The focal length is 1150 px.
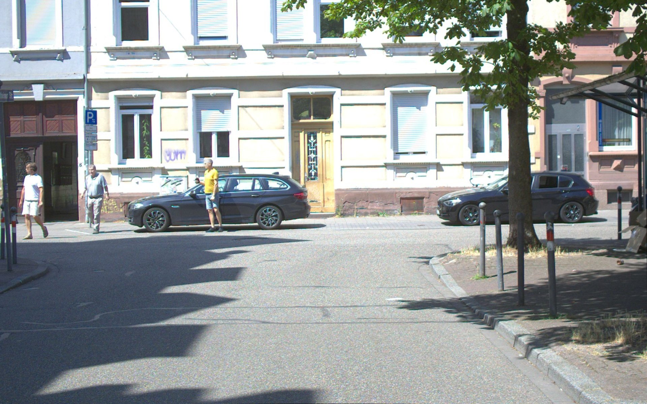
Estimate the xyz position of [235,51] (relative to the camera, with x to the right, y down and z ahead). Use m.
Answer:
(-2.62, -4.43, 35.06)

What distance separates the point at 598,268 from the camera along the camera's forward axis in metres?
16.1

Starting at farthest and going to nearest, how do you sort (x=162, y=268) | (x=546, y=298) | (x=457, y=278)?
(x=162, y=268)
(x=457, y=278)
(x=546, y=298)

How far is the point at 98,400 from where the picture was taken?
802cm

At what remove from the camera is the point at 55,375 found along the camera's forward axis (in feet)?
29.9

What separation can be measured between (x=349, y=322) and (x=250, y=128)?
23.6 meters

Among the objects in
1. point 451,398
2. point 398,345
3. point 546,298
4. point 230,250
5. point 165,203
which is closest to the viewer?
point 451,398

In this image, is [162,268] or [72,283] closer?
[72,283]

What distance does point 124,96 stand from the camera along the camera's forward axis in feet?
115

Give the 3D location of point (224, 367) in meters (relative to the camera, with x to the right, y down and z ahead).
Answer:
(-0.77, 1.35, 9.23)

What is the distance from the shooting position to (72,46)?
3496cm

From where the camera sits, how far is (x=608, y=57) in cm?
3497

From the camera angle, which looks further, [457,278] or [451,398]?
[457,278]

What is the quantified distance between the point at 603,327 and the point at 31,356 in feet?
16.4

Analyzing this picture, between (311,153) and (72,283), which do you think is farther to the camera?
(311,153)

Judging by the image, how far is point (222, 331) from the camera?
37.2 ft

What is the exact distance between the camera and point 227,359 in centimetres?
968

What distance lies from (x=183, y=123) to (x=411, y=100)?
7019mm

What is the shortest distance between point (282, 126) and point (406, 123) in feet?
12.5

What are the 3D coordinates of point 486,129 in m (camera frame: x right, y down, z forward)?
(5.09, -2.09, 35.64)

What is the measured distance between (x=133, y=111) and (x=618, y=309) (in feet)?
83.4

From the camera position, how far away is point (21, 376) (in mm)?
9136

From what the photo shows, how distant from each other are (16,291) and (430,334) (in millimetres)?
7294
